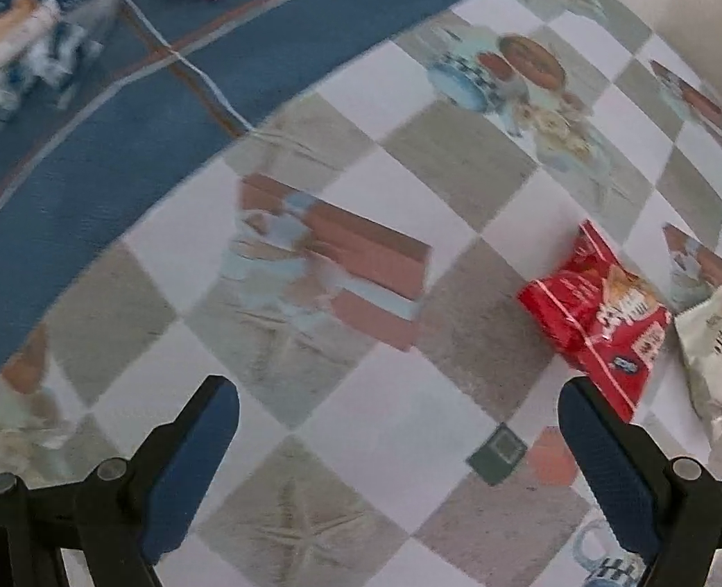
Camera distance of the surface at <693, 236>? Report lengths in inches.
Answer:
8.5 in or so.
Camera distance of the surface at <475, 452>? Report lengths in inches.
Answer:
6.7 in or so.
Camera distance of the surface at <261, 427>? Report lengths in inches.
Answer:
6.4 in or so.
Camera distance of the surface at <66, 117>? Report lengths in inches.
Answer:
7.3 in or so.
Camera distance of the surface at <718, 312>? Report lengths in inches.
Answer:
7.3 in or so.
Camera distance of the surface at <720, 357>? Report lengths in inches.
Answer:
6.9 in or so.
